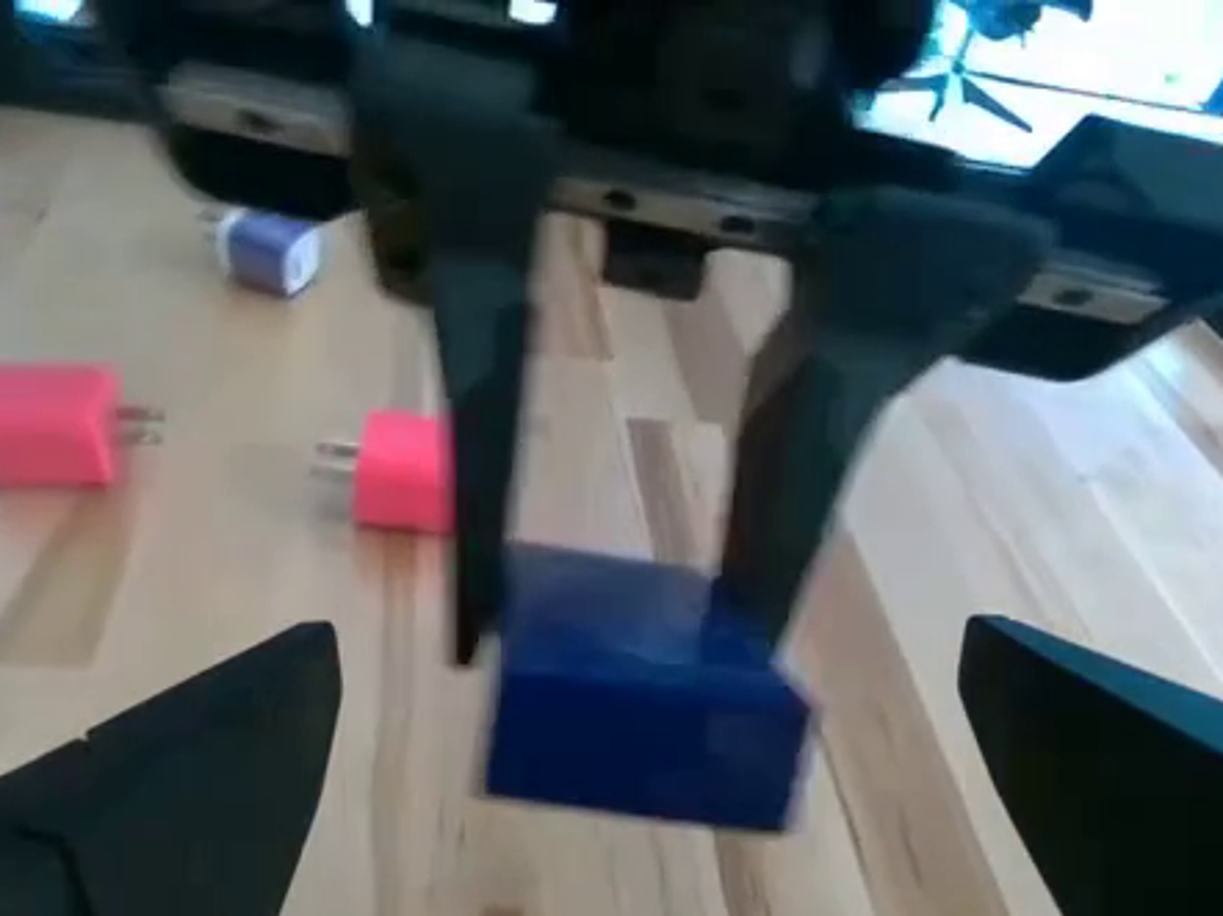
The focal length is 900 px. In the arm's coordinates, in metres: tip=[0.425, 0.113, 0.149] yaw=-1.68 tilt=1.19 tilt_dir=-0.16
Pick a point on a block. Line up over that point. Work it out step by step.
Block: pixel (648, 712)
Spot straight below the gripper: (673, 648)
Error right in the picture: about -0.005 m
Error up in the picture: about -0.015 m
Picture right, in the arm's axes = (cos(yaw), sin(yaw)) = (cos(-1.68), sin(-1.68)) = (-0.109, -0.994)
Picture up, in the arm's axes = (-sin(yaw), cos(yaw)) = (0.994, -0.109)
Move = error right * picture right + error up * picture up = -0.005 * (-0.109, -0.994) + (-0.015) * (0.994, -0.109) = (-0.014, 0.007) m
New position = tip + move = (0.425, 0.113) + (-0.014, 0.007) = (0.411, 0.120) m
Distance to move = sqrt((-0.014)^2 + 0.007^2) = 0.016 m
Lined up to begin with (within 0.02 m)? 0.016 < 0.02, so yes
